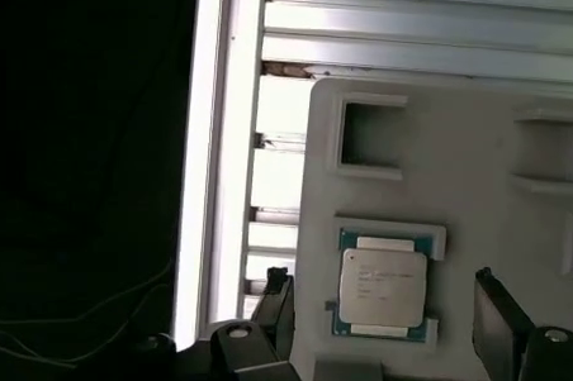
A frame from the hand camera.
A grasp on the small silver-faced square cpu seen at x=383, y=281 requires a jaw opening of about 4 centimeters.
The distance from the camera to the small silver-faced square cpu seen at x=383, y=281 is 25 centimeters.
